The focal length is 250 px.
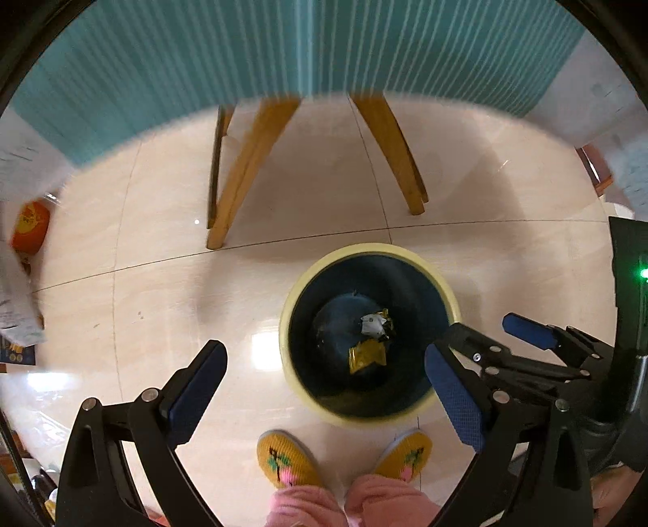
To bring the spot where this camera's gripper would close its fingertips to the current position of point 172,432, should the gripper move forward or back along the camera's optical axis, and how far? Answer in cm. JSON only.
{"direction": "back", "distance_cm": 7.2}

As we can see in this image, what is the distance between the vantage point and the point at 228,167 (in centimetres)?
60.6

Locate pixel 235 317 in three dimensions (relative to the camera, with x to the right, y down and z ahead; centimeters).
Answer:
(-19.4, 9.5, 52.2)

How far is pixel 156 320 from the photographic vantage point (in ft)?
1.675

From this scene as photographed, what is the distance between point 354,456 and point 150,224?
793 mm

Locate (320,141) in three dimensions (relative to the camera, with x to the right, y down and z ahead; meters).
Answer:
(-0.007, -0.375, 0.633)

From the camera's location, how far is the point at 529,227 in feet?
1.983

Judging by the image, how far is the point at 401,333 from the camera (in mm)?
466

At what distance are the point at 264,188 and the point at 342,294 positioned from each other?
327mm

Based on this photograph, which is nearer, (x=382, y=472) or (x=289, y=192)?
(x=382, y=472)

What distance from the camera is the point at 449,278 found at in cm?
55.4

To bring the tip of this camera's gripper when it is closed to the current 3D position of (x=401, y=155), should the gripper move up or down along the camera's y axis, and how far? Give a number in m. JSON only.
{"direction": "up", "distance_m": 0.223}

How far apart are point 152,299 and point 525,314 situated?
3.342 ft

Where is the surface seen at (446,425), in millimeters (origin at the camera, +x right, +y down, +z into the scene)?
(306, 374, 476)

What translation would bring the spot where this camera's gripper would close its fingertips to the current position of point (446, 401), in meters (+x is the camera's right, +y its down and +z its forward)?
(0.051, 0.018, -0.047)

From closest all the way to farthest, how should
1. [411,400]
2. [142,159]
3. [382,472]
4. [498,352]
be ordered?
[498,352] → [411,400] → [382,472] → [142,159]

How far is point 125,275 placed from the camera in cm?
53.2

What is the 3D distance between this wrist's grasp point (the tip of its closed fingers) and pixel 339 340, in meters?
0.405

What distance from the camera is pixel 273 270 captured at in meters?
0.548

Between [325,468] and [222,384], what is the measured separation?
30.9 centimetres

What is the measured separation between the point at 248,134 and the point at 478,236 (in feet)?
2.018

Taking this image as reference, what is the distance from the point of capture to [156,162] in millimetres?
616

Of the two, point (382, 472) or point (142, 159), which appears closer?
point (382, 472)

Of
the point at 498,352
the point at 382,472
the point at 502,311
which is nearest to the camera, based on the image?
the point at 498,352

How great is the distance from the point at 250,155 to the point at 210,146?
19.07 inches

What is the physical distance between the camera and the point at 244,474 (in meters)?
0.434
